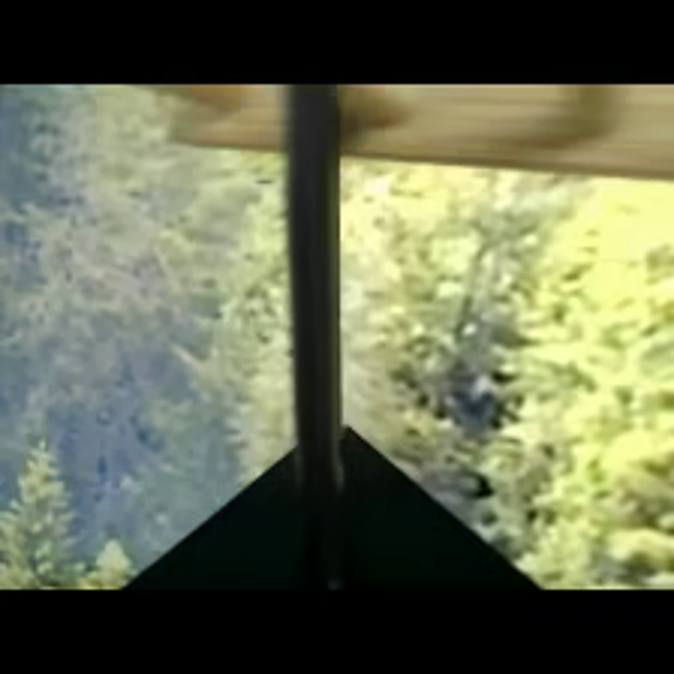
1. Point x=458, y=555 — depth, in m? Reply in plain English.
Seen from the camera, point x=458, y=555 lies at a depth of 0.110 m.
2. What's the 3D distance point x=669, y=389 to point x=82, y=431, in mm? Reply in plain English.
The distance of point x=669, y=389 from point x=82, y=431 is about 155 mm.
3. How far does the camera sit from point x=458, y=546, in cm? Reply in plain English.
The distance between the lens and point x=458, y=546 is 11.2 cm.
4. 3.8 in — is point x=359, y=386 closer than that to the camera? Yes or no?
No.
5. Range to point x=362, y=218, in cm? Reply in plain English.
Point x=362, y=218 appears at a camera distance of 16.9 cm.
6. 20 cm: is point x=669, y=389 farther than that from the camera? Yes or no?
No.
